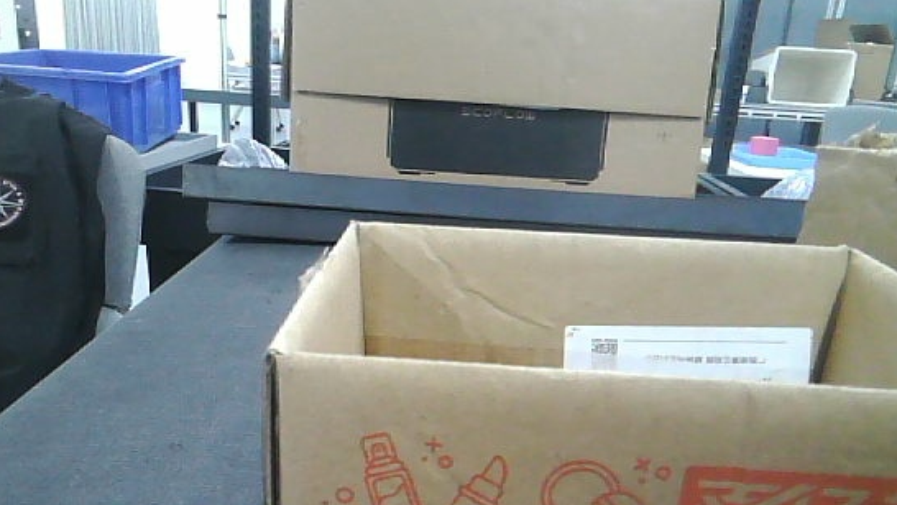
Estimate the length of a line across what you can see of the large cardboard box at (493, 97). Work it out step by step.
Physical size: about 46.0 cm
Endpoints: (291, 97), (708, 97)
Size in the image = 708 - 291 = 417 px
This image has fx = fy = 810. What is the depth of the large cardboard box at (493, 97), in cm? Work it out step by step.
Depth = focal length * physical size / size in the image = 810 * 46.0 / 417 = 89.4 cm
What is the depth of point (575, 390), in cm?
19.8
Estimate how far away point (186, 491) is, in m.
0.438
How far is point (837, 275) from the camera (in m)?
0.336
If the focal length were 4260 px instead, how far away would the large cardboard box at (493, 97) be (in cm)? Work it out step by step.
Depth = focal length * physical size / size in the image = 4260 * 46.0 / 417 = 469.9 cm
